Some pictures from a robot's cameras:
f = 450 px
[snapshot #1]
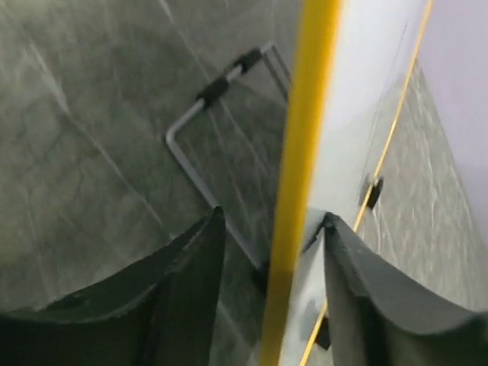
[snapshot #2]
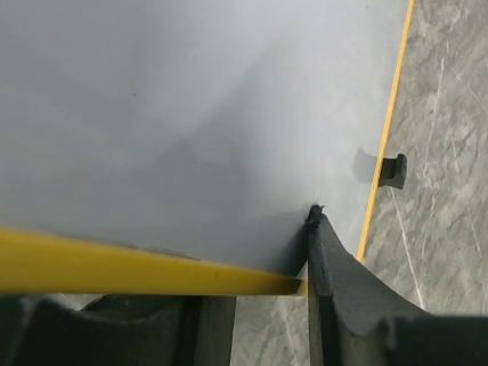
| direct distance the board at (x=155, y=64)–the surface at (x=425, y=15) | 294 millimeters |
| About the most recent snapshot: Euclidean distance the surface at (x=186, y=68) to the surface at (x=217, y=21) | 15 millimeters |
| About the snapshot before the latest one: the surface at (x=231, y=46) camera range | 319 millimeters |
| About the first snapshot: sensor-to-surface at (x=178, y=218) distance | 248 millimeters |
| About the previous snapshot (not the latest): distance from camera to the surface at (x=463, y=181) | 834 millimeters |
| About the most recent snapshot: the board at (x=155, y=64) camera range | 83 millimeters |
